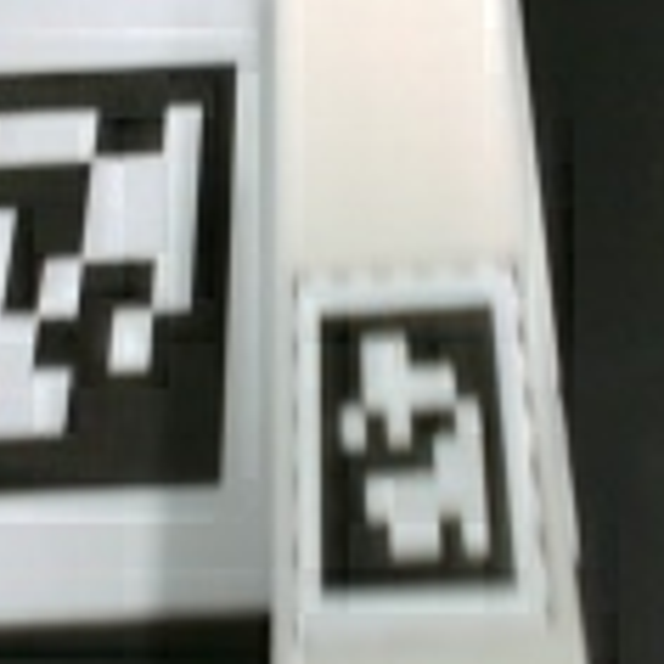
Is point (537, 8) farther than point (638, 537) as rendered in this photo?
Yes

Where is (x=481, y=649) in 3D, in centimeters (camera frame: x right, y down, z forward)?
(1.5, 1.8, 8.7)

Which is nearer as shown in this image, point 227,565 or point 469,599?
point 469,599

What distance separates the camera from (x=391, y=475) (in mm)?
94

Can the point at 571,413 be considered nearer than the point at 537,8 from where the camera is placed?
Yes

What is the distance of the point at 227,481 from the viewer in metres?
0.128

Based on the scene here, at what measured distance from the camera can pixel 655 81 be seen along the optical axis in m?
0.153

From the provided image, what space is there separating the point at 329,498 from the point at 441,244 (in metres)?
0.023

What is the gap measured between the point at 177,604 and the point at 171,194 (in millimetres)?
43

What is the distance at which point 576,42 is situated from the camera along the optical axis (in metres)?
0.157

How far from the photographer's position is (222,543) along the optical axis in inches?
4.91

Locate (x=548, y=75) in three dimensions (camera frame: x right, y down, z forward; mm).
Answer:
(37, -25, 154)

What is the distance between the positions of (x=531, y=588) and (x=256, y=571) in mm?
46

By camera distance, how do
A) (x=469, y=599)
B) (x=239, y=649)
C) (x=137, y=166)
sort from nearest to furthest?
(x=469, y=599) < (x=239, y=649) < (x=137, y=166)

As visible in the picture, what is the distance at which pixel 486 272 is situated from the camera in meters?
0.103

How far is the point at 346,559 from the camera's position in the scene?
9.1 cm

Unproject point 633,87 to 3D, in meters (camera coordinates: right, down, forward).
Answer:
(0.051, -0.023, 0.152)

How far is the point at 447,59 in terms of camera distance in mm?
115

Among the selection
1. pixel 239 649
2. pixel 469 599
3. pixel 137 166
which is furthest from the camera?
pixel 137 166

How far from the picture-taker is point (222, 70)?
156 millimetres

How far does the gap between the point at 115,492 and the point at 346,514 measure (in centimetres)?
4.8

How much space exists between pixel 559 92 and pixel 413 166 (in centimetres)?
5.3
